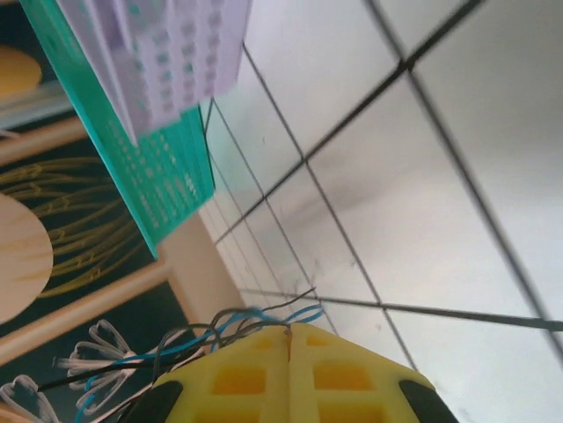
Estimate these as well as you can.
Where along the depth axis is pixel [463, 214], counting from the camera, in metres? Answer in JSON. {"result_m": 0.126}
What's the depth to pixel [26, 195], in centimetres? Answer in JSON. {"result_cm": 68.2}
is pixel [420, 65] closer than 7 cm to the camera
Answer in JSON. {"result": false}
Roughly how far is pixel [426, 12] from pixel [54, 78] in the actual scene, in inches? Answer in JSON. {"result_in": 31.3}
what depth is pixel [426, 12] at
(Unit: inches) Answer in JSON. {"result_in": 4.1}
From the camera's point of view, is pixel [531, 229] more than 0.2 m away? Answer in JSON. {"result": false}
